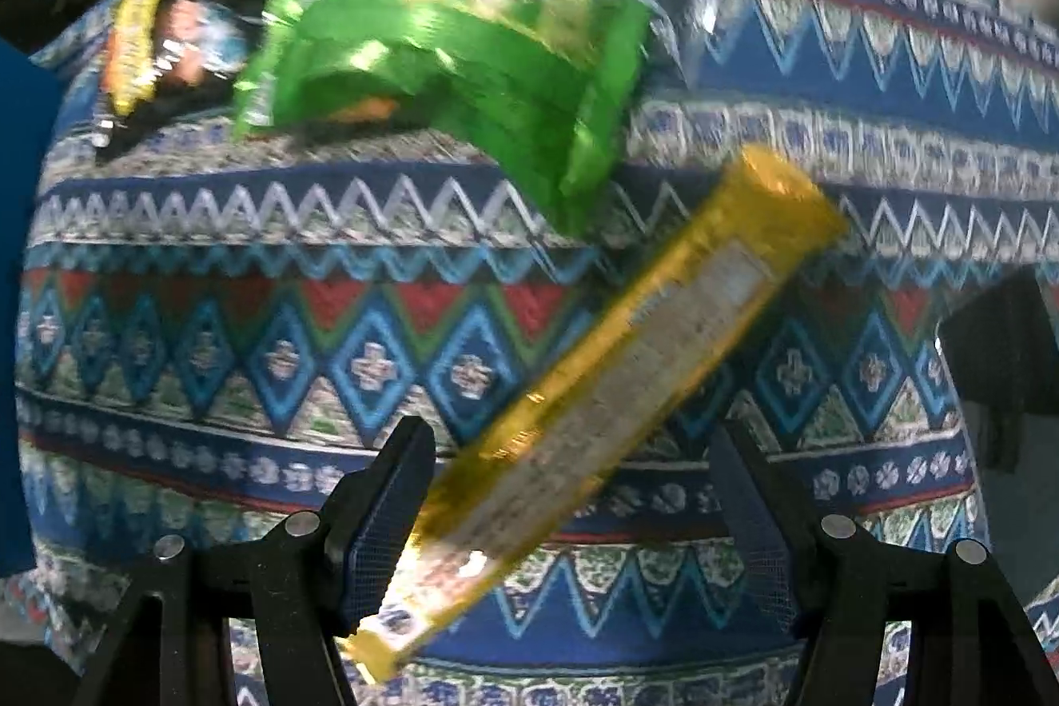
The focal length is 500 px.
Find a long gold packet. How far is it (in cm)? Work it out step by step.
Location: (555, 444)
Endpoints: (539, 379), (623, 458)
Size in the image = sqrt((623 - 539)^2 + (458 - 379)^2) = 115 px
Actual size: about 3.0 cm
Depth = focal length * actual size / size in the image = 500 * 3.0 / 115 = 13.0 cm
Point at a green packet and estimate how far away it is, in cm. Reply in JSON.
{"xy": [529, 69], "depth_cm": 12.0}
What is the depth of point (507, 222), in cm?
16.5
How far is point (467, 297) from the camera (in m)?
0.161
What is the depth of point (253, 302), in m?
0.155
